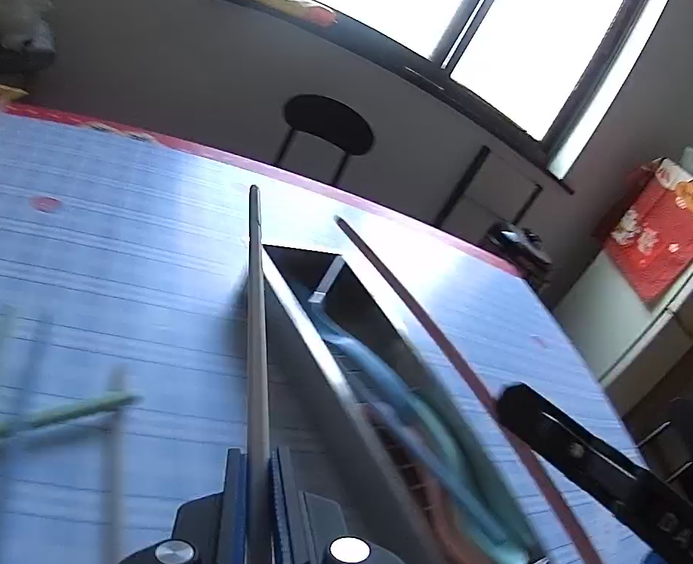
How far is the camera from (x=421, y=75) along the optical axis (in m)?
1.316

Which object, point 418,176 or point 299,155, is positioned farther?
point 418,176

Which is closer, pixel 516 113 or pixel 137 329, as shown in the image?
pixel 137 329

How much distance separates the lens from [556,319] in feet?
6.406

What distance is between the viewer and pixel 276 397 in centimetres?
27.0

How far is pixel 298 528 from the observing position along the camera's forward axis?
8.0 centimetres

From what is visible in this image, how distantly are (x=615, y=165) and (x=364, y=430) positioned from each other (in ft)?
6.706

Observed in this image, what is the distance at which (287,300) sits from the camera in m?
0.285

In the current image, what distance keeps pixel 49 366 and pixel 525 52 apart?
1812 mm

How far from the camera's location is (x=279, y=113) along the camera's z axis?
123.8 centimetres

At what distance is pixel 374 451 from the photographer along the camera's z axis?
220 millimetres

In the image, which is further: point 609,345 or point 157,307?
point 609,345

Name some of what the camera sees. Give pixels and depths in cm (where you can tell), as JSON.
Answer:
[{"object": "narrow metal tray", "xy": [299, 314], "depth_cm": 27.8}, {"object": "pink chopstick", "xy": [458, 360]}, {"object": "black chair", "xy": [328, 128], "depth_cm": 113.6}, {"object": "long beige chopstick", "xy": [257, 292]}]

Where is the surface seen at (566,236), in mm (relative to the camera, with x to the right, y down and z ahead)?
(1022, -238, 1934)

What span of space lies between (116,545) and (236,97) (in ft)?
3.960

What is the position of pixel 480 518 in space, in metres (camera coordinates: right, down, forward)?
(0.083, 0.130, 0.230)

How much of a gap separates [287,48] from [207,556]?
127.5 cm

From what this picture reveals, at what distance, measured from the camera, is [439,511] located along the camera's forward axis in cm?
23.6
